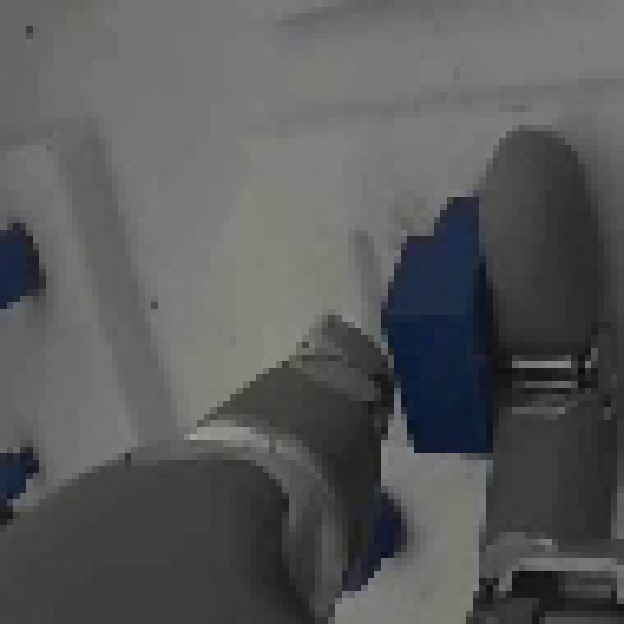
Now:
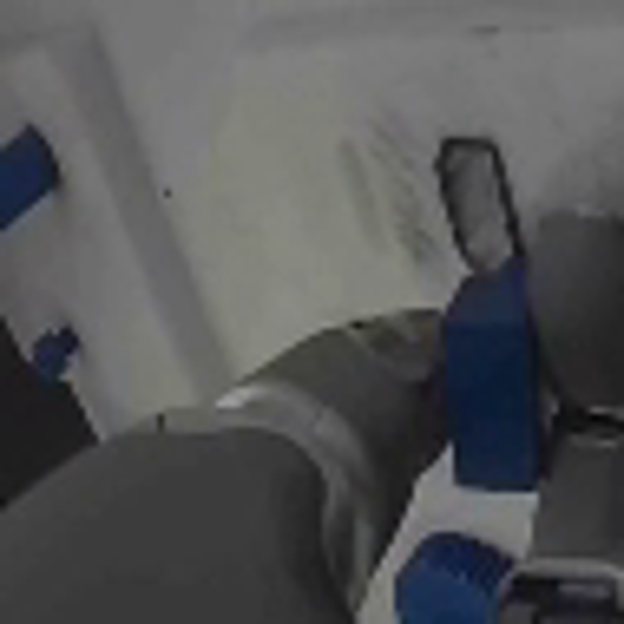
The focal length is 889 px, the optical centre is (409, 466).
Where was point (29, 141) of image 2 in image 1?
[13, 237]
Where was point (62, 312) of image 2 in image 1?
[24, 429]
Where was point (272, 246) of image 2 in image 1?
[262, 360]
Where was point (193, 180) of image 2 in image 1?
[182, 291]
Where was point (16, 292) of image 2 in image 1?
out of view
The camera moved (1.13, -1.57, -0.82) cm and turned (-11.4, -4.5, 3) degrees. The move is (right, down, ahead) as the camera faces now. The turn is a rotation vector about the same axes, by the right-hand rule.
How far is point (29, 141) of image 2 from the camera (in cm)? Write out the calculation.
Match in image 1: (13, 237)
Lens distortion: too large to triangulate
Estimated depth ≈ 21.4 cm
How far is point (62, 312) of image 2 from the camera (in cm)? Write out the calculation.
Match in image 1: (24, 429)
Lens distortion: too large to triangulate
Estimated depth ≈ 27.6 cm
